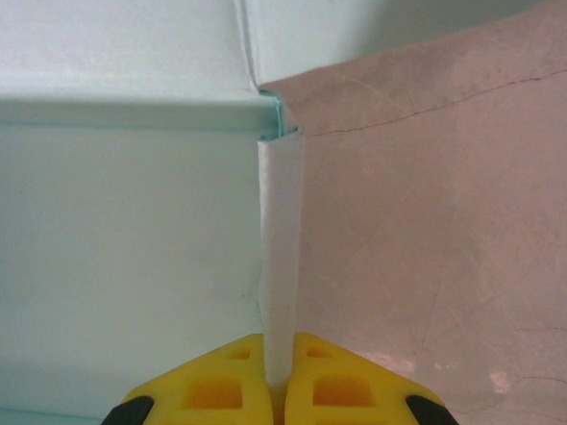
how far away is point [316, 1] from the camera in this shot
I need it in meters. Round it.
0.11 meters.
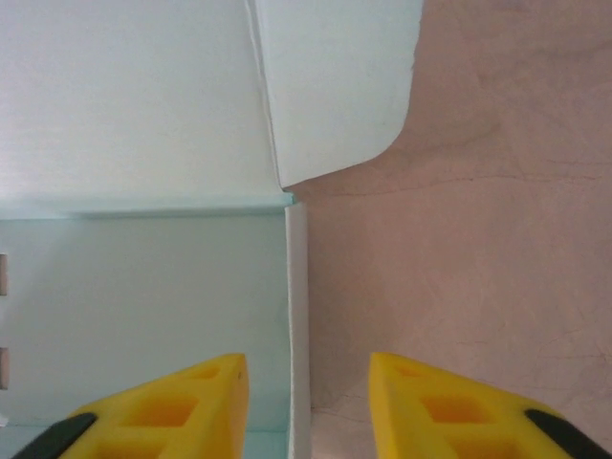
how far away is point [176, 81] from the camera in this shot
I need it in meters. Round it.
0.17 meters.
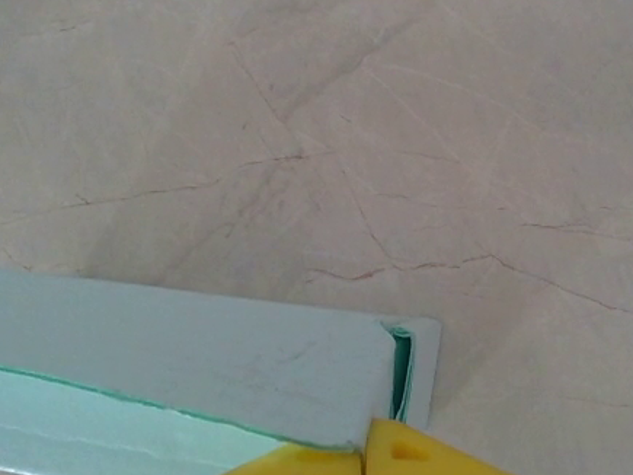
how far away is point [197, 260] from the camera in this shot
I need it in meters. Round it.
0.24 meters.
